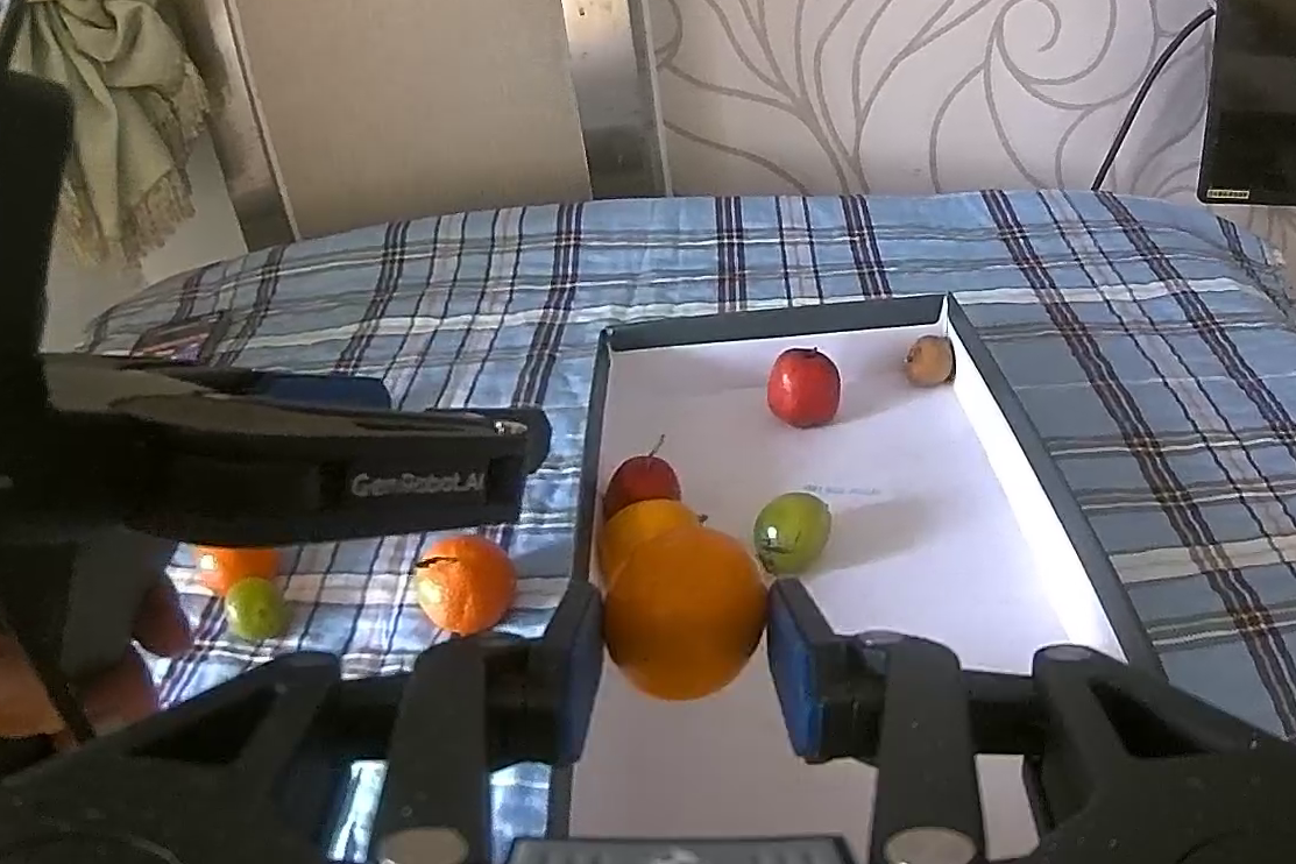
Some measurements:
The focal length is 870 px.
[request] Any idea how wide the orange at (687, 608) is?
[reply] 2.5 centimetres.
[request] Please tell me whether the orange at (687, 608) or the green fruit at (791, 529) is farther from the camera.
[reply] The green fruit.
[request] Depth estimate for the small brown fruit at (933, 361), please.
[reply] 40.1 centimetres.
